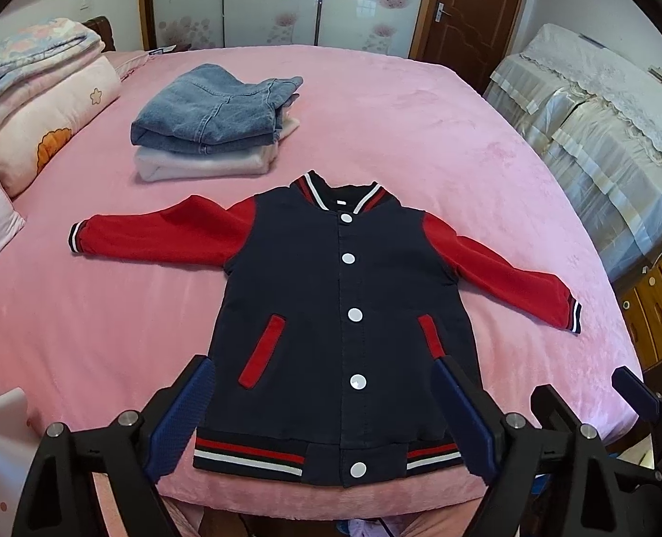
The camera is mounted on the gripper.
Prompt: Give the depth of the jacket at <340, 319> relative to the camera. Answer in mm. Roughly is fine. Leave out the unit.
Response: 321

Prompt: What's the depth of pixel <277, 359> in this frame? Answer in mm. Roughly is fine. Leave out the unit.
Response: 285

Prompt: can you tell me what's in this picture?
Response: a varsity-style jacket is laid out flat on a bed near a stack of folded clothes, with black robot grippers reaching in from the bottom edge.

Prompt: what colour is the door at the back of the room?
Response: the door is dark brown.

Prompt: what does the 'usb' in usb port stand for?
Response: universal serial bus

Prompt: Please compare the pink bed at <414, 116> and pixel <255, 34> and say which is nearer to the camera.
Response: pink bed at <414, 116>

